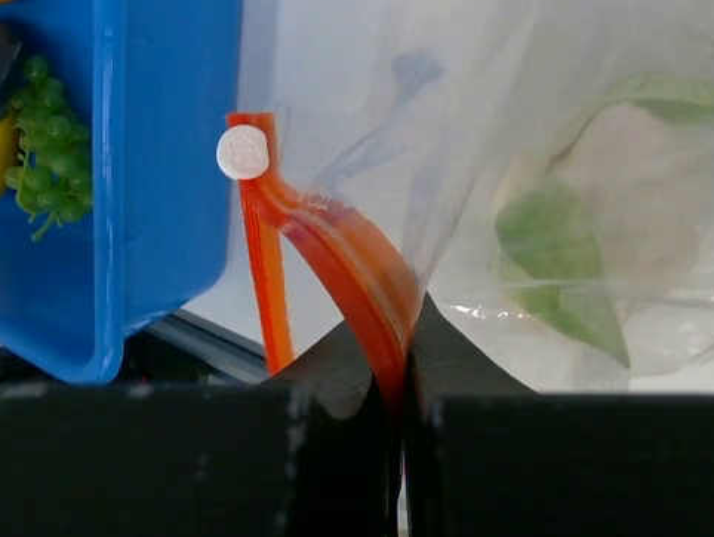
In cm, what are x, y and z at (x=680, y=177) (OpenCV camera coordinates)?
(17.1, -4.9, 29.4)

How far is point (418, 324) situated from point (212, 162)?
12.33 inches

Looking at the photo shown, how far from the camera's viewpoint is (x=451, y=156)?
36.0cm

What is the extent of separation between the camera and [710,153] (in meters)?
0.285

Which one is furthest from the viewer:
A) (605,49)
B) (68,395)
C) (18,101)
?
(18,101)

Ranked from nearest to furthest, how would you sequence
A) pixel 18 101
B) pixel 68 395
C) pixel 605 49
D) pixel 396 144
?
1. pixel 68 395
2. pixel 605 49
3. pixel 396 144
4. pixel 18 101

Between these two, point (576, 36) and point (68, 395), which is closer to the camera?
point (68, 395)

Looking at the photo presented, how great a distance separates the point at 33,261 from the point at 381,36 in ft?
1.113

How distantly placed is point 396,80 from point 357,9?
0.055 metres

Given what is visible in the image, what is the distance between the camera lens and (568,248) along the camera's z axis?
0.329m

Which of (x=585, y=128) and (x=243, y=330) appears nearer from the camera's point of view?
(x=585, y=128)

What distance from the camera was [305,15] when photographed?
390mm

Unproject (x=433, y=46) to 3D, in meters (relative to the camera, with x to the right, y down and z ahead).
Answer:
(0.047, -0.140, 0.352)

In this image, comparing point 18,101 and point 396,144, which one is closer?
point 396,144

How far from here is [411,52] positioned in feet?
1.178

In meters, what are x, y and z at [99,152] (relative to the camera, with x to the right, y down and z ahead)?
(-0.138, -0.063, 0.314)

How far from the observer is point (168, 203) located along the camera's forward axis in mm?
362

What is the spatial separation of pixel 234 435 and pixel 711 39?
330mm

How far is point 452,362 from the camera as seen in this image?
97 mm

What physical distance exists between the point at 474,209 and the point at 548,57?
99mm

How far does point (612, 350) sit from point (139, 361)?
397 mm

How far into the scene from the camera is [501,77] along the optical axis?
0.334 meters

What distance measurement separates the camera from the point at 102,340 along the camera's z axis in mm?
345
